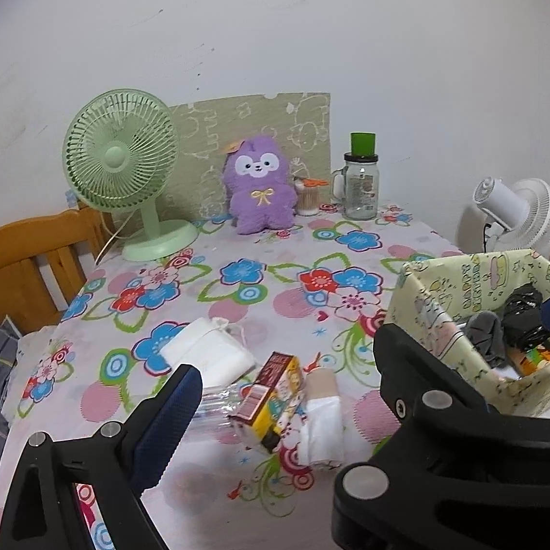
If this image were projected onto a see-through screen, is the green desk fan on the left or right for viewers behind the screen?

right

Would light from a torch held at the purple plush toy have to travel right or left across the picture to reach the green desk fan?

left

A rangefinder aimed at the purple plush toy accidentally measured the green desk fan instead. Is the resulting reading for the purple plush toy too high or too low?

too low

